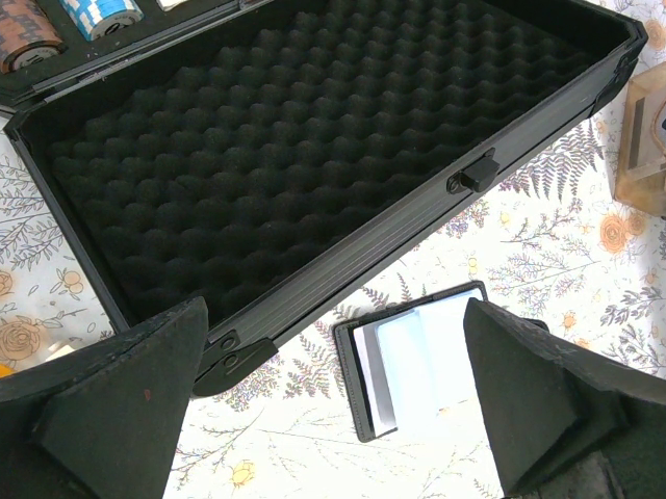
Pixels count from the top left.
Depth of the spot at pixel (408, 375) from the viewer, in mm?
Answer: around 381 mm
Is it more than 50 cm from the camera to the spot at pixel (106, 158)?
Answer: nope
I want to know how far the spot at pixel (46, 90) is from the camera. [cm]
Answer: around 27.2 cm
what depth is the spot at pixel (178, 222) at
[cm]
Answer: around 23.2 cm
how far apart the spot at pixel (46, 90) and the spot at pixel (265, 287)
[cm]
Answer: around 19.3 cm
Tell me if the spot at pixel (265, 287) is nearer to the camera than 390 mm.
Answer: yep
